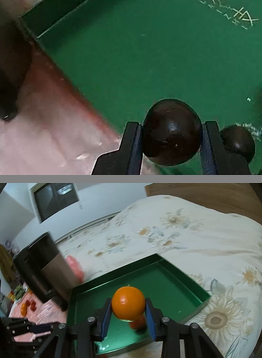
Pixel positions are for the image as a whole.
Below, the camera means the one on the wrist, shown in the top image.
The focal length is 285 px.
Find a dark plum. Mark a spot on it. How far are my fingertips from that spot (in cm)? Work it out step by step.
Where the fingertips would meet: at (168, 131), depth ≈ 13.1 cm
Dark plum: at (171, 131), depth ≈ 11.0 cm
Forward = object depth - fingertip depth = 11.0 - 13.1 = -2.1 cm
Right of the fingertips ≈ 0.1 cm
Down from the fingertips ≈ -0.5 cm
Total distance = √(forward² + right² + down²) = √((-2.1)² + 0.1² + (-0.5)²) = 2.2 cm
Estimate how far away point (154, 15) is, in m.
0.25
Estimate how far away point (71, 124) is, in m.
0.19
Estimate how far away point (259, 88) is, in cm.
20.6
